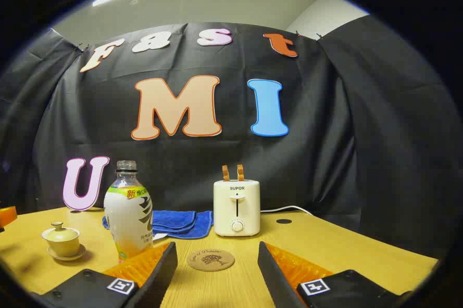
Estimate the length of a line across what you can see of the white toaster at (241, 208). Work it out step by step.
Physical span ≈ 12.0 cm
Edges: (213, 208), (260, 208)
Span in the image = 260 - 213 = 47 px
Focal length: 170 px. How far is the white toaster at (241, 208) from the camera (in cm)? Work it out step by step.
Depth = focal length * physical span / span in the image = 170 * 12.0 / 47 = 43.4 cm
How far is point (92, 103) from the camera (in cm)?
58.0
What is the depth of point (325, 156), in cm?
60.4
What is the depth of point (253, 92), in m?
0.615
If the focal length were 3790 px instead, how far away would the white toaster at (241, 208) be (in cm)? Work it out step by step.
Depth = focal length * physical span / span in the image = 3790 * 12.0 / 47 = 967.7 cm
